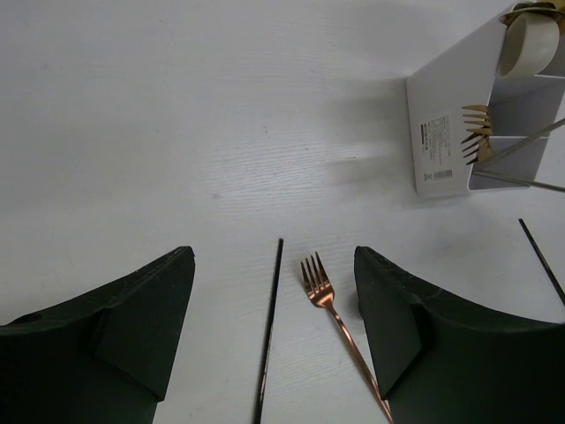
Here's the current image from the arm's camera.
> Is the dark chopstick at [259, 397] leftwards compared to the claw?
yes
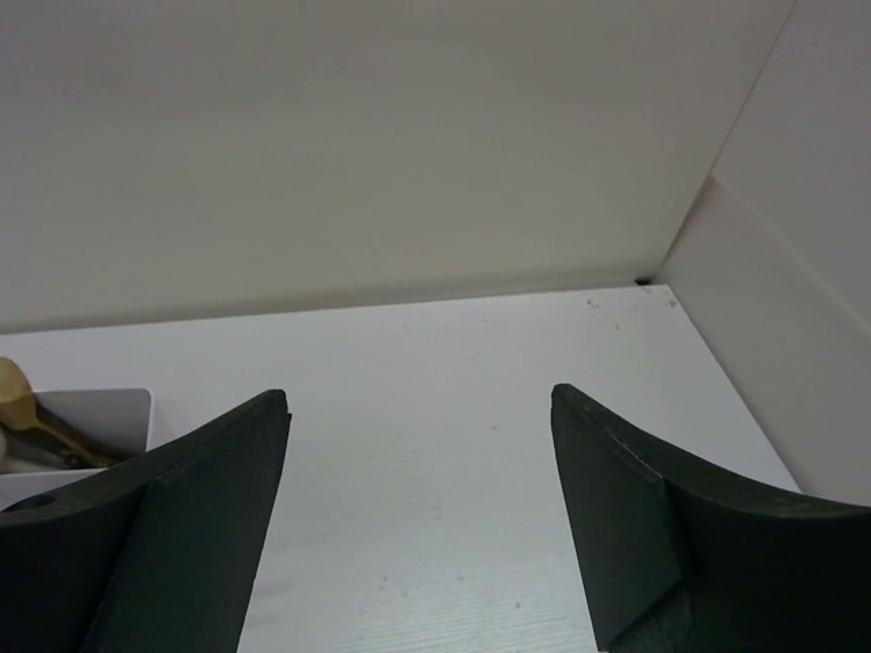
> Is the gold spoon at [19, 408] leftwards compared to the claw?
yes
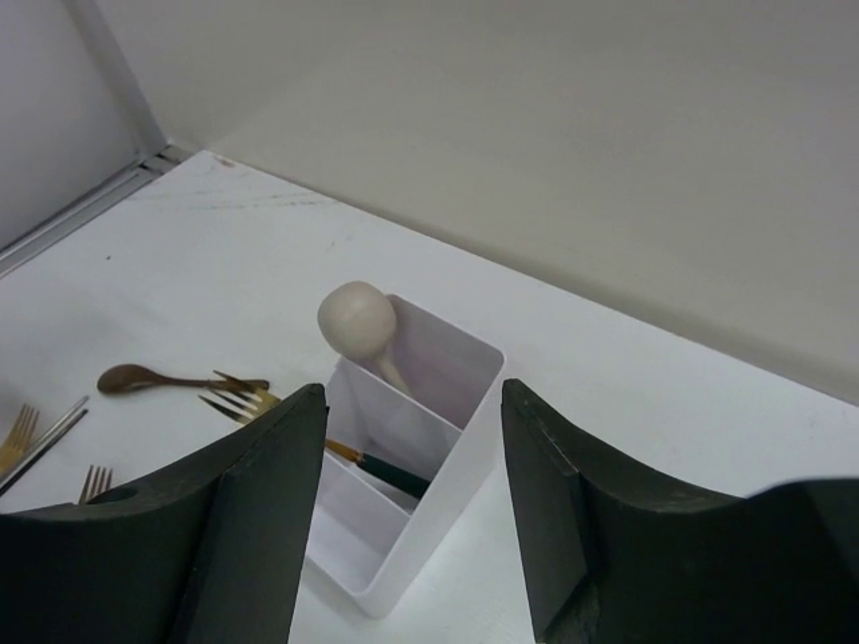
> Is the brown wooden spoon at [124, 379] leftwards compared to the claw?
yes
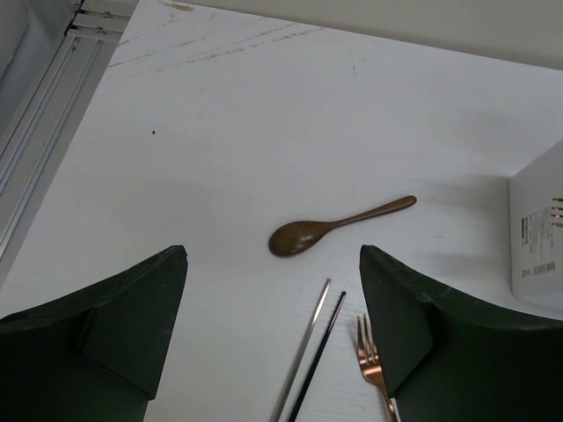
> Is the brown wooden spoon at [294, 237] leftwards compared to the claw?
no
